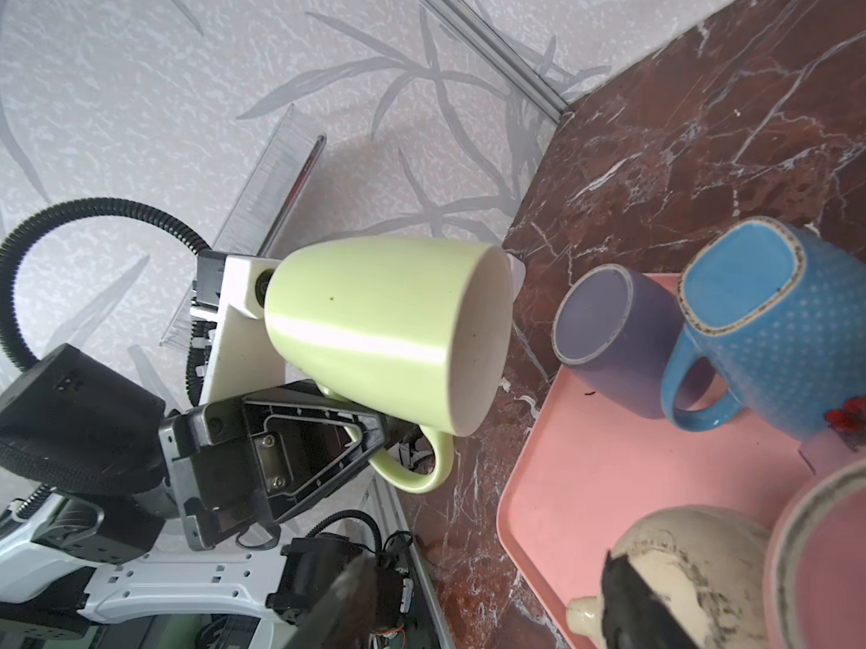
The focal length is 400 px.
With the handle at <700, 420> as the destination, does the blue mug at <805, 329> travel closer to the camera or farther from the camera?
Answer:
farther
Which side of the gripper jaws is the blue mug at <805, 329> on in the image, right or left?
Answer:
right
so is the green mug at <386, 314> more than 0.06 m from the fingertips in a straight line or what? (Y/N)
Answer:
Y
